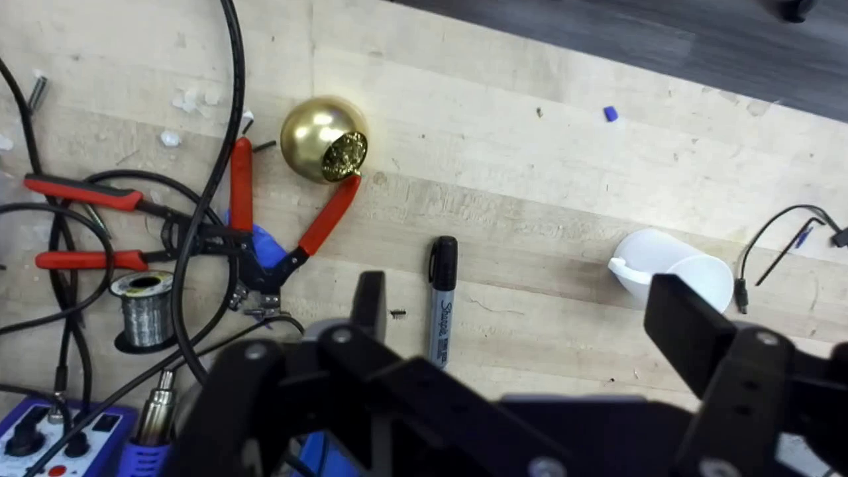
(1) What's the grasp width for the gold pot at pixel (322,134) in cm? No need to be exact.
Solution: 6 cm
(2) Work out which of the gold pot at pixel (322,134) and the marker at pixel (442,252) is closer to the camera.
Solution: the gold pot
